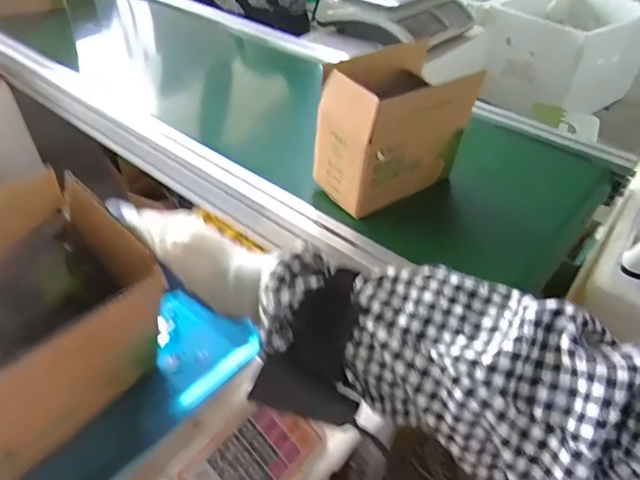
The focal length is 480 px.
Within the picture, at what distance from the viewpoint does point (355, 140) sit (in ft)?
1.925

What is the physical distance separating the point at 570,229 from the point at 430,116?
52.9cm

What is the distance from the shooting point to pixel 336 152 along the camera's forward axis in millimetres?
630

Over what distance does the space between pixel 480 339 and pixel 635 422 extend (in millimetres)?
79

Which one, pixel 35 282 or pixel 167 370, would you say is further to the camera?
pixel 167 370

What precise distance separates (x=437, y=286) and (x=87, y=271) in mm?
243

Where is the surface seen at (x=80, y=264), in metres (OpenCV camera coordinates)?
(-0.170, 0.017, 0.342)

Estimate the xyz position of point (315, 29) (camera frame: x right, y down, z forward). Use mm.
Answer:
(-14, -693, 1592)

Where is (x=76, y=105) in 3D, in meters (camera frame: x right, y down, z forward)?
(-0.451, -0.250, 0.895)

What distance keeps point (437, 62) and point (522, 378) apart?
1604 millimetres

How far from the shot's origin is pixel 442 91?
0.579m

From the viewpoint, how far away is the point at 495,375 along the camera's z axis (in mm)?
251

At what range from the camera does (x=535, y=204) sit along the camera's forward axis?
976 millimetres

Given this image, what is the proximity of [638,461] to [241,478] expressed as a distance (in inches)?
12.15

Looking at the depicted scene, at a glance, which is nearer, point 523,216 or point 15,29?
point 523,216

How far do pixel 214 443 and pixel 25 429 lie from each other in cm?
15.7

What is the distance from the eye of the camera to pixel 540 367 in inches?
10.16

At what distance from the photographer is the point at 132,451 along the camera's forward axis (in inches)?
15.82

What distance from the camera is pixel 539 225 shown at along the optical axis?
100.2 centimetres

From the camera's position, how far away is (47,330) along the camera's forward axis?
338 millimetres

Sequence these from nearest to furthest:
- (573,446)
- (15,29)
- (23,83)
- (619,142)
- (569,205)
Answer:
(573,446) → (569,205) → (23,83) → (15,29) → (619,142)

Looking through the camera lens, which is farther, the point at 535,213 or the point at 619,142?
the point at 619,142

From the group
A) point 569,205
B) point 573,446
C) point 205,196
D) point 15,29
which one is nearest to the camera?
point 573,446
